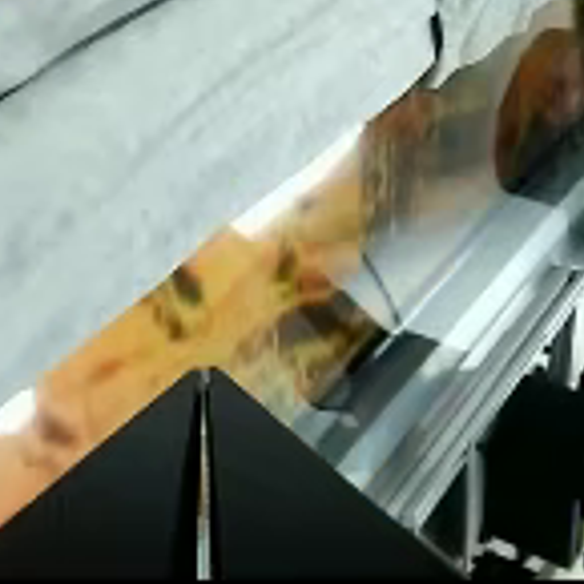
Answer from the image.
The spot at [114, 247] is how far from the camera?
Estimated at 0.33 m.
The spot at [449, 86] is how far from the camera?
Estimated at 0.57 m.
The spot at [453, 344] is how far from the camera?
Estimated at 0.69 m.
